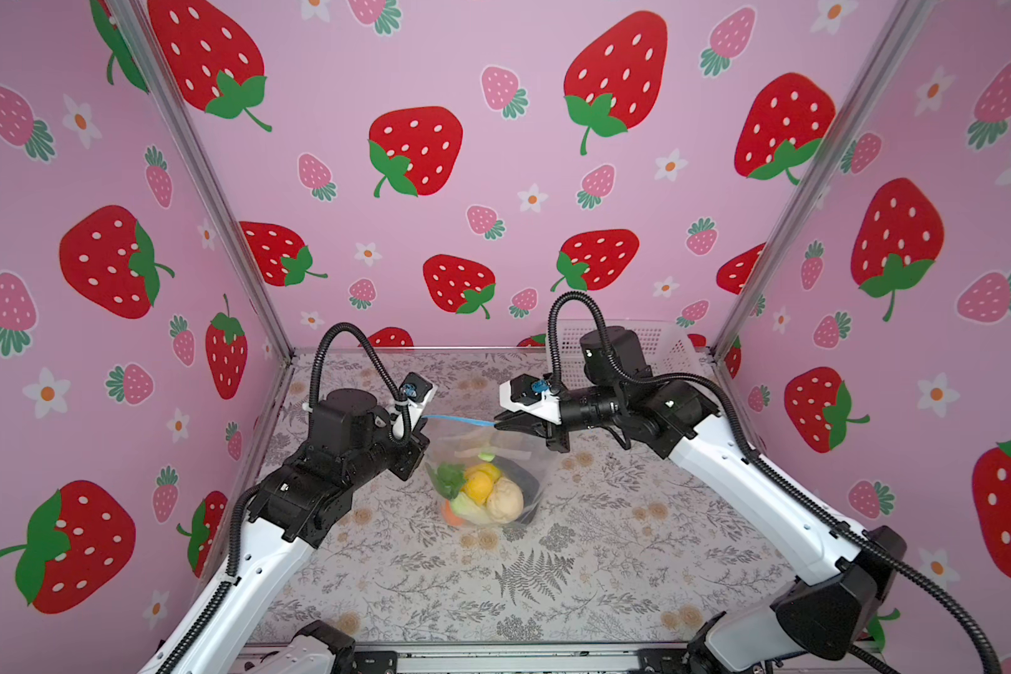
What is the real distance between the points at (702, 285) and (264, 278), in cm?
107.0
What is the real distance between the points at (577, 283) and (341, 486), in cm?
81.9
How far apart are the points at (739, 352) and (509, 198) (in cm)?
72.9
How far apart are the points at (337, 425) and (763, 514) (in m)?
0.448
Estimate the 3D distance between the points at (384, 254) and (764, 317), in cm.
92.3
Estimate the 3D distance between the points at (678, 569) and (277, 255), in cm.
108.8
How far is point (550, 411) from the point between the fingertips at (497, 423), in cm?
9.6
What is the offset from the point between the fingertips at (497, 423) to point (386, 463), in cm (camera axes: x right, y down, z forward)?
-14.8, 4.8, -8.4
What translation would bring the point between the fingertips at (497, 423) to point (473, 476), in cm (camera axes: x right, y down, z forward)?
-3.7, 10.8, 15.8
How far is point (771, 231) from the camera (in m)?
1.014
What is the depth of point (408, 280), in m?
1.115
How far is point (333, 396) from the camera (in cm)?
52.4
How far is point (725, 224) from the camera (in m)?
1.001
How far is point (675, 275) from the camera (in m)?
1.109
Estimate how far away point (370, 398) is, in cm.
53.6
